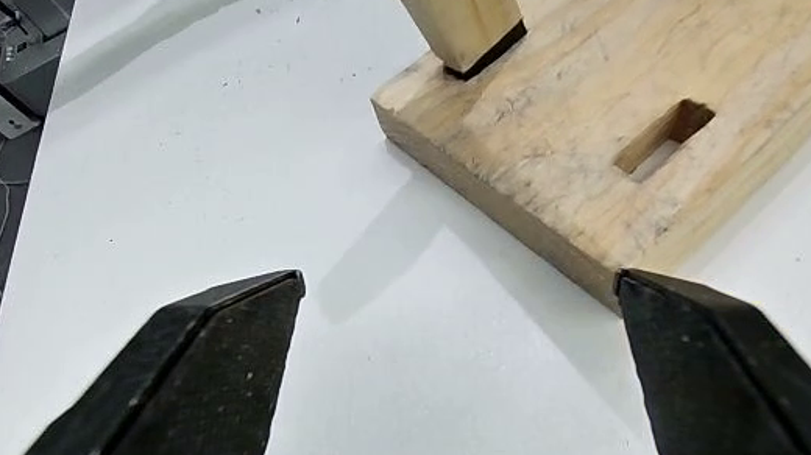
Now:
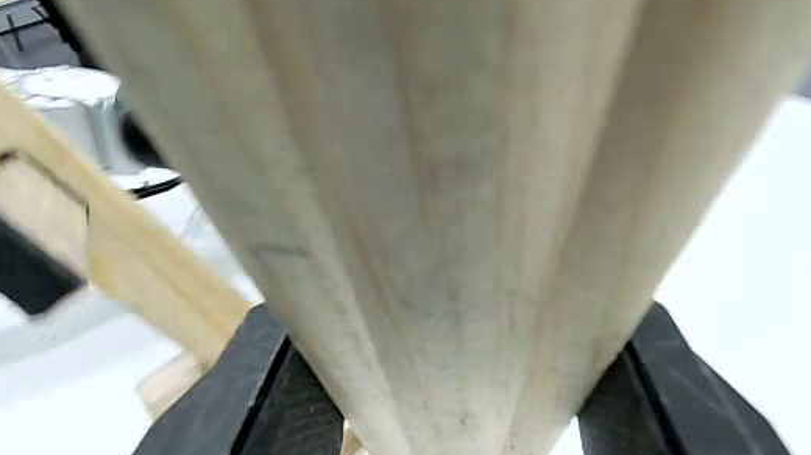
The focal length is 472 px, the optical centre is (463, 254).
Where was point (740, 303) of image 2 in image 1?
out of view
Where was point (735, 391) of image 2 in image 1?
out of view
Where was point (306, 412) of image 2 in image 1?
on the gripper
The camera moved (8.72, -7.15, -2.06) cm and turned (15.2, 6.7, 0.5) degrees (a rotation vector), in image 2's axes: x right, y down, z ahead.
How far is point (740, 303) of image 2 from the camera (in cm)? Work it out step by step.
Match in image 1: out of view, so can't triangulate
Depth by eye ≈ 24.3 cm
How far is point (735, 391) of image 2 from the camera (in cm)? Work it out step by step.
Match in image 1: out of view, so can't triangulate
Depth by eye ≈ 6.1 cm
